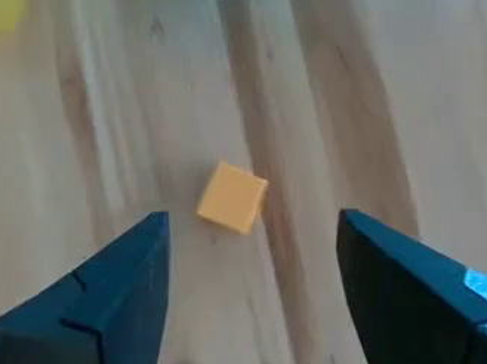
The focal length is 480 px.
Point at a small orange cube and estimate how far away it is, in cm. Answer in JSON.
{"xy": [233, 199], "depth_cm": 25.5}
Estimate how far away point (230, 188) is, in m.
0.255
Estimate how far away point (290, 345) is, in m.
0.276
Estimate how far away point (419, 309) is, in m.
0.071
